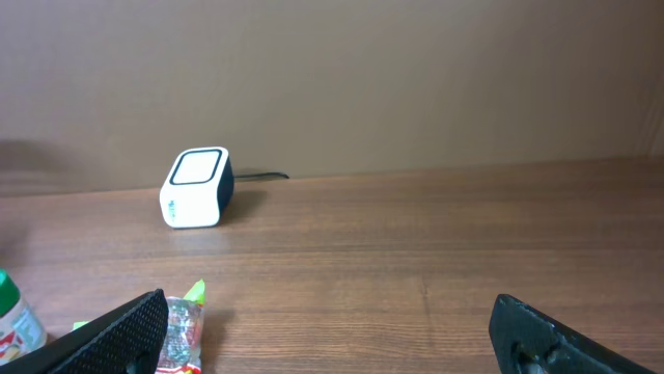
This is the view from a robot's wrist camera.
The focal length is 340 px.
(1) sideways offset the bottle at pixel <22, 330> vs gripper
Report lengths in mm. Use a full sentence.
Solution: To be in line with the bottle at pixel <22, 330>, the fingertips should slide 276 mm left.
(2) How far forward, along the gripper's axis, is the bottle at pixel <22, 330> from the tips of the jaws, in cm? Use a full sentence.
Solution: Looking down the gripper's axis, the fingertips are behind the bottle at pixel <22, 330> by 14.5 cm.
